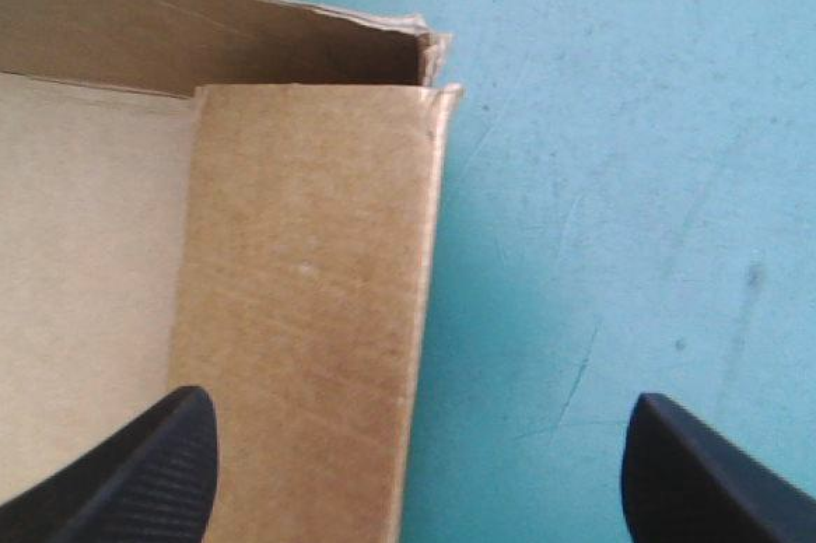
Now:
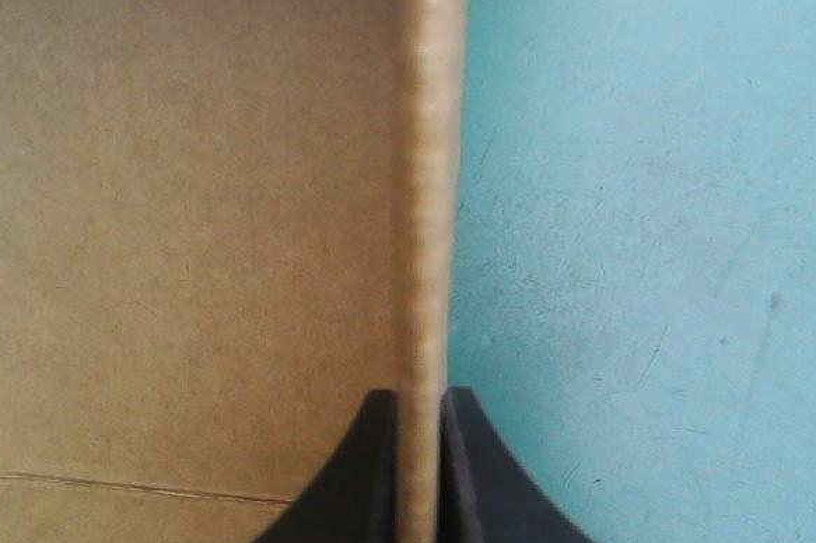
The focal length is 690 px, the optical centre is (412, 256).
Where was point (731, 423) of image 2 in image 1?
hidden
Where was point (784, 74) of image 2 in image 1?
out of view
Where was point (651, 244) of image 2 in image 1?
[571, 200]
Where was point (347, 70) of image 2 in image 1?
out of view
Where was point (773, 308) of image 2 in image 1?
[752, 286]
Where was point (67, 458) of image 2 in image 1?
out of view
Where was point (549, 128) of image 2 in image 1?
[394, 5]
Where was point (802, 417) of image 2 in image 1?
[790, 443]
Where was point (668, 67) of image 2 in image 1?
out of view
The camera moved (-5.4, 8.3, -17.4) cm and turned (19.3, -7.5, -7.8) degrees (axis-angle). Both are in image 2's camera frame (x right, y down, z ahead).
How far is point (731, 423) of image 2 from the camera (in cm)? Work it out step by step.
In image 1: hidden, so can't triangulate
Depth by eye: about 38.0 cm
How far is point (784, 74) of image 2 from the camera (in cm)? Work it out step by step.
In image 1: out of view, so can't triangulate
Depth by eye: about 43.6 cm
